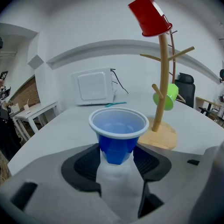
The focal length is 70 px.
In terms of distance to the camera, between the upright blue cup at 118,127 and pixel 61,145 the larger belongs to pixel 61,145.
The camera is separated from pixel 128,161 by 4.9 in.
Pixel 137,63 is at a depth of 31.2 in.
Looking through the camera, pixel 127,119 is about 4.0 in away.
